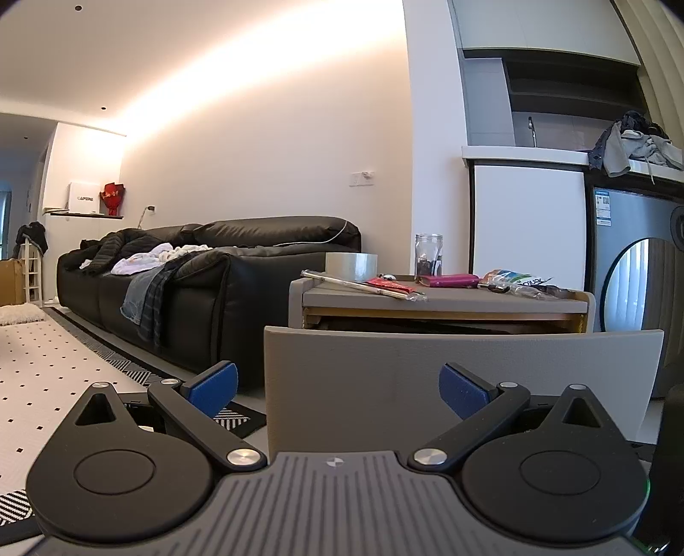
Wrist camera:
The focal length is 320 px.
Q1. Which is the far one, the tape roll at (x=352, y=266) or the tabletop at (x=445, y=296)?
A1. the tape roll

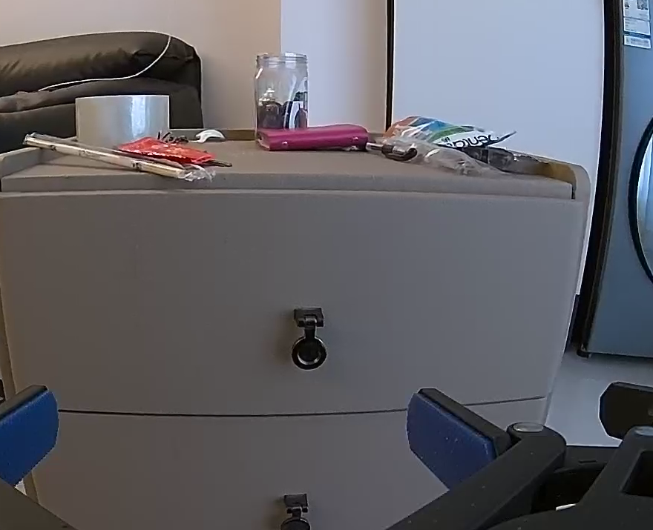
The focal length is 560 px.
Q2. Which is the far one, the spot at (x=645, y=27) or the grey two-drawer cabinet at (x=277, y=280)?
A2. the spot at (x=645, y=27)

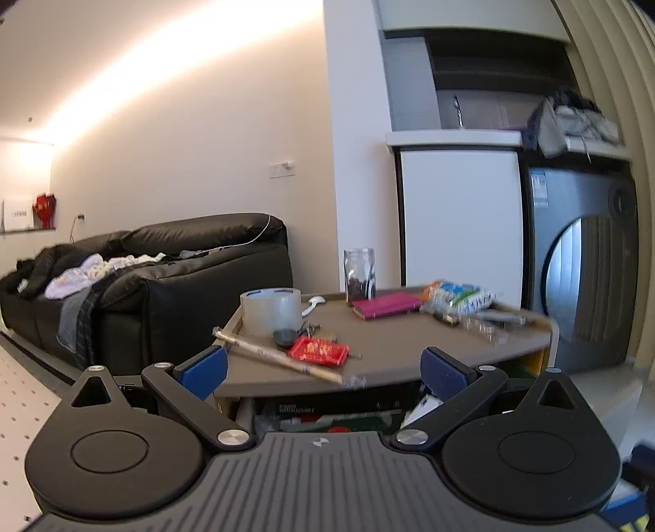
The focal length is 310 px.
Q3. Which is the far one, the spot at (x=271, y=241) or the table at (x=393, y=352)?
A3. the spot at (x=271, y=241)

